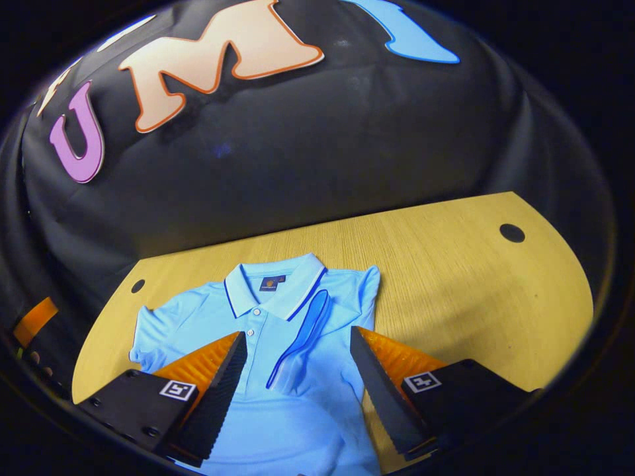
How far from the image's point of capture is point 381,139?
0.311m

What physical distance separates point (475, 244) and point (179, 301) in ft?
1.769

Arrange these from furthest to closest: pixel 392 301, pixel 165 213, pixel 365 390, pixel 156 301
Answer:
pixel 165 213 → pixel 156 301 → pixel 392 301 → pixel 365 390

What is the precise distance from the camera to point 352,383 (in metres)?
0.162

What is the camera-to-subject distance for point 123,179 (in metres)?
0.289

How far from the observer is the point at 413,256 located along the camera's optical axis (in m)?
0.297

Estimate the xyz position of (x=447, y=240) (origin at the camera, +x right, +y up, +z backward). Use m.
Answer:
(0.216, -0.003, -0.304)

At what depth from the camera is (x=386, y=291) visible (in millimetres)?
263

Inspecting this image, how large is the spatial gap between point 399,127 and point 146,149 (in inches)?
18.35

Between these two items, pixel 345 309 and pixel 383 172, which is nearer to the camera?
pixel 345 309

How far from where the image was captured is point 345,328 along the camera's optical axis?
0.224 m

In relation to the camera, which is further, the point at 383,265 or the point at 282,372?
the point at 383,265

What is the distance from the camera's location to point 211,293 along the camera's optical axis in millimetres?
322

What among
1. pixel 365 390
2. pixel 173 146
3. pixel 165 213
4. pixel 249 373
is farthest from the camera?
pixel 165 213

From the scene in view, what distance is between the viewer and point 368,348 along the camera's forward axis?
0.109 metres

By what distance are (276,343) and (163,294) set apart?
1.009 feet

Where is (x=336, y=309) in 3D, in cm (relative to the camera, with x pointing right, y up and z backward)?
(2.5, -10.0, -24.8)

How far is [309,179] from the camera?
0.360 metres

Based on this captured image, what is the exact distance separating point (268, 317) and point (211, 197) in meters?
0.277

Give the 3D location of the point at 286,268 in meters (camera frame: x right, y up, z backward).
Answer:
(-0.051, -0.057, -0.337)

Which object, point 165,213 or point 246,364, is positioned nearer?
point 246,364

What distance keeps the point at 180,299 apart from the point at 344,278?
306 mm

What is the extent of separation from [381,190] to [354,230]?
10.1 cm
